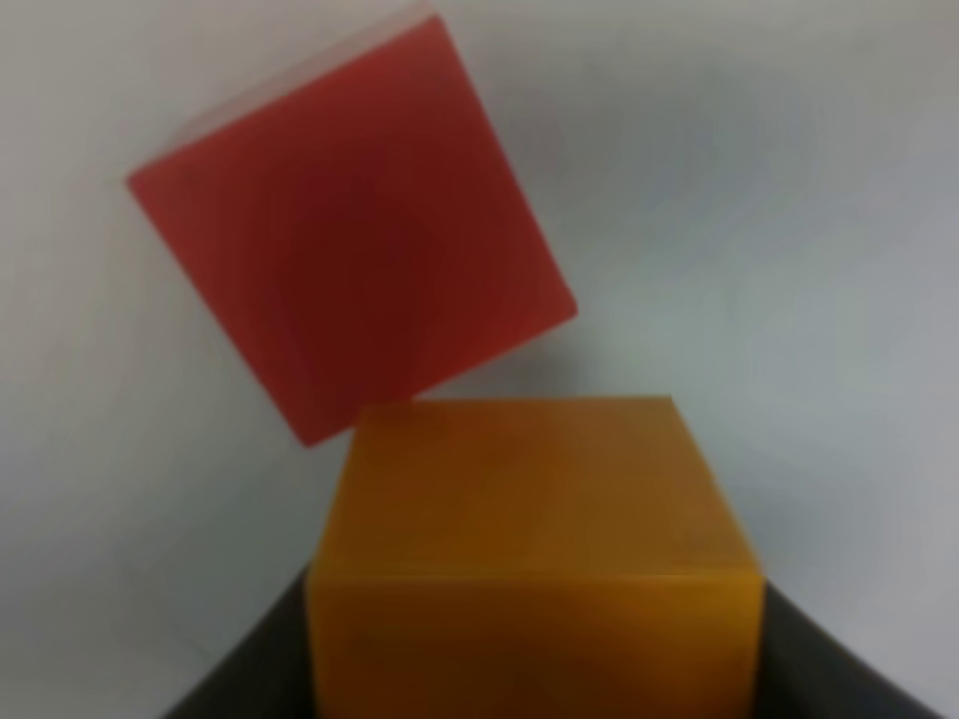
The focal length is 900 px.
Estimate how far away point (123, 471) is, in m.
0.158
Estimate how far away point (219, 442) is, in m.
0.158
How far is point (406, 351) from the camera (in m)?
0.121
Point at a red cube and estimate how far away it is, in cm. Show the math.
Position in the image: (354, 240)
Edge pixels: (206, 303), (504, 154)
Span in pixels = sqrt((504 - 206)**2 + (303 - 154)**2) = 333 px
Physical span ~ 4.2 cm
Depth = focal length * physical span / span in pixels = 900 * 4.2 / 333 = 11.4 cm
